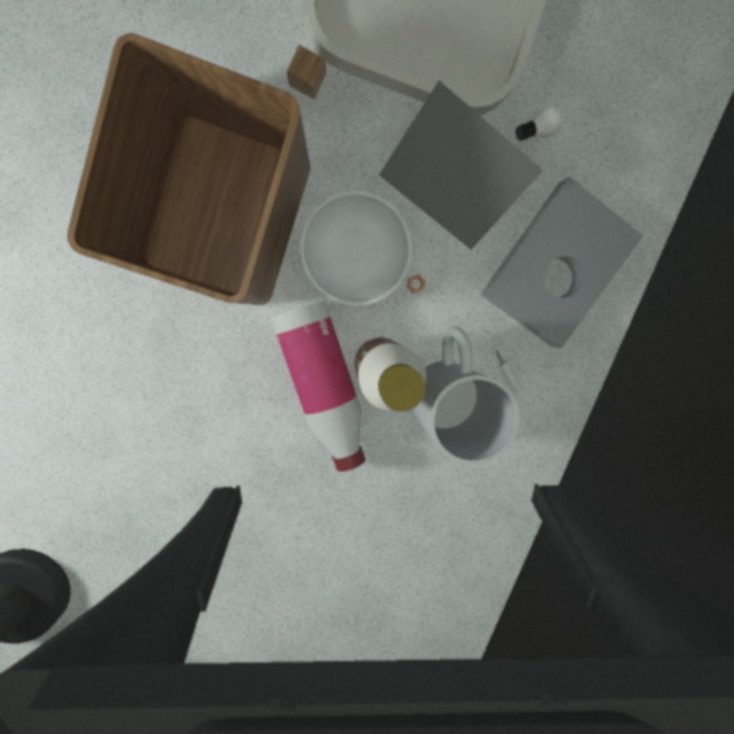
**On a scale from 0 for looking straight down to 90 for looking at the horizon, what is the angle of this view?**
8°

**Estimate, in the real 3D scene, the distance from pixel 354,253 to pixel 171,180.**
0.177 m

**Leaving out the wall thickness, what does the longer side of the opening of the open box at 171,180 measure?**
0.136 m

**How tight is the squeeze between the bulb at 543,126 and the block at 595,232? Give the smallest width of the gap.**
0.040 m

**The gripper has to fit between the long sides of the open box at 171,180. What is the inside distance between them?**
0.114 m

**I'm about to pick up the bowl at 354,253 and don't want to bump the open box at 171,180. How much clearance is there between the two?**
0.012 m

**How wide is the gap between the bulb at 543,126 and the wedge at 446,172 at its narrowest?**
0.027 m

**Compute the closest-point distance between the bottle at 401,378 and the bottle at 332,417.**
0.006 m

